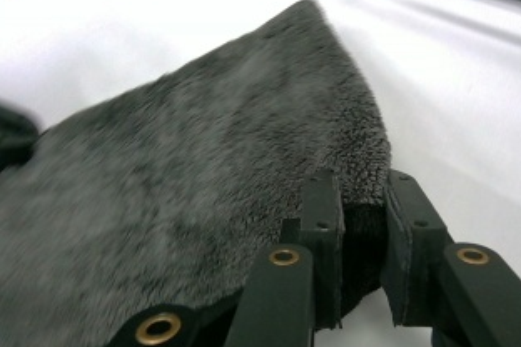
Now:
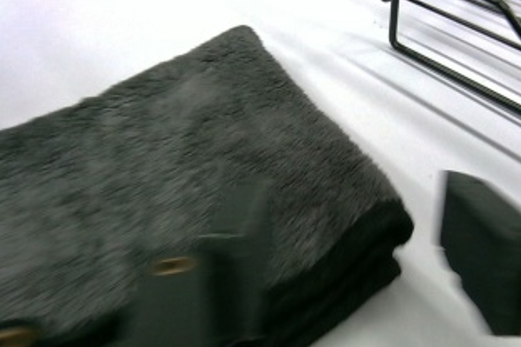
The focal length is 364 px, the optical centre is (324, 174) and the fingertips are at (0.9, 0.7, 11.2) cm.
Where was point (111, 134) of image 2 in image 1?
[179, 110]
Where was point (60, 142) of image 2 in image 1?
[141, 116]
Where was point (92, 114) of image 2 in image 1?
[168, 90]
